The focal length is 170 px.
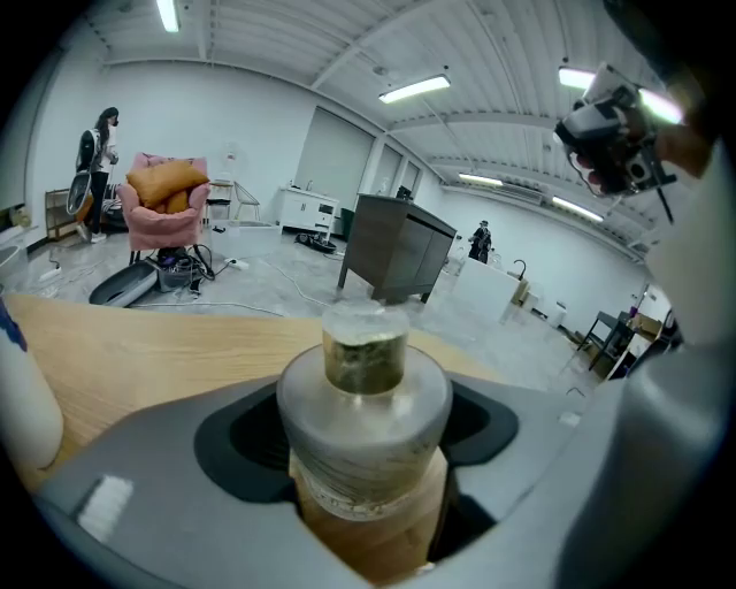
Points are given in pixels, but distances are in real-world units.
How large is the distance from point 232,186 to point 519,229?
6.81m

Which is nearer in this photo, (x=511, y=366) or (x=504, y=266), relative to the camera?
(x=511, y=366)

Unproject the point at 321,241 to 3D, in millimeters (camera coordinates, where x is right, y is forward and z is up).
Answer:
(-660, 2444, 770)

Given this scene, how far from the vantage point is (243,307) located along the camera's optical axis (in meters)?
0.85

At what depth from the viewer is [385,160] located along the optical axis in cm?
387.0

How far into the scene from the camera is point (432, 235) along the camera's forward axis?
1.21m

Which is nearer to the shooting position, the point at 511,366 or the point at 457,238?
the point at 511,366

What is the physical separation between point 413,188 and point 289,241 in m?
4.30

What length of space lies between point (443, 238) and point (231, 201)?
318.8 cm

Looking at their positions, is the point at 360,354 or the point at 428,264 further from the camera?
the point at 428,264

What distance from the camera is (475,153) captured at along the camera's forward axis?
300.5 centimetres

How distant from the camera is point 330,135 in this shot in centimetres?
276.4

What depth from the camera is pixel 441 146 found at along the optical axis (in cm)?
335.1

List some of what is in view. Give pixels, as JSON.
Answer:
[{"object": "jar", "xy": [366, 397]}, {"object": "tabletop", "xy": [139, 351]}]

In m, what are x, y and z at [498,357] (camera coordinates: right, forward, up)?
(1.076, 1.170, -0.521)

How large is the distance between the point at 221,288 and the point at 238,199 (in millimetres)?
2155

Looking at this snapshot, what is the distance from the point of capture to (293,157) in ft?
8.38

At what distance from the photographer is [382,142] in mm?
3419
